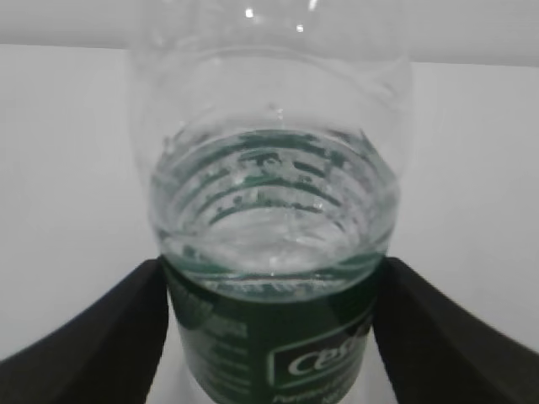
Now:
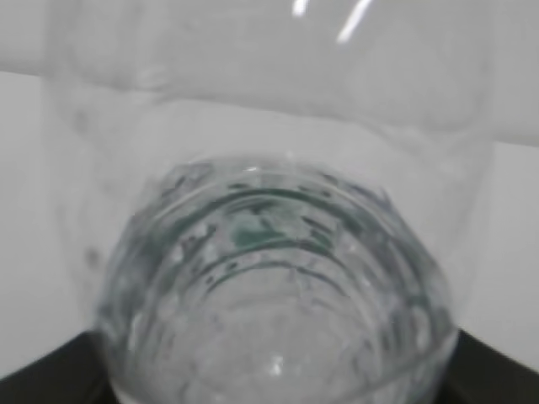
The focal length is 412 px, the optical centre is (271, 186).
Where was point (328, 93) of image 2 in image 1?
[294, 22]
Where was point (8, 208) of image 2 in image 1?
out of view
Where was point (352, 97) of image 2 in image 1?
[320, 24]
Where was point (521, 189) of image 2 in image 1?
[498, 101]
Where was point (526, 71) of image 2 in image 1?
out of view
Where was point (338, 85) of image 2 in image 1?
[304, 13]
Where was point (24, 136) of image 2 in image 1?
out of view
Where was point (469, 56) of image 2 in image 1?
out of view
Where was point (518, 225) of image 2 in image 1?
[495, 135]
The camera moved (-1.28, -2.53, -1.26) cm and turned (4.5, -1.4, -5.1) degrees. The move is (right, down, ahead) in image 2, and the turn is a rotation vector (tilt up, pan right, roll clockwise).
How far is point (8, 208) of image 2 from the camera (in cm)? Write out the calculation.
In image 1: out of view, so can't triangulate
Depth ≈ 28.0 cm
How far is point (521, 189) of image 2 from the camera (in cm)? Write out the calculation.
In image 1: (498, 101)
Lens distortion: small
Corrected for the turn = (498, 101) rotated by (-4.5, 1.4, 5.1) degrees = (514, 154)
Shift in y = 154 − 189 = -35 px
Pixels from centre = 154 − 186 = -32 px
Depth = (focal length × move down − pixels from centre × move ahead) / shift = (412 × (-2.53) − (-32) × (-1.26)) / (-35) = (-1042.36 − 40.32) / (-35) = -1082.68 / (-35) = 30.9 cm
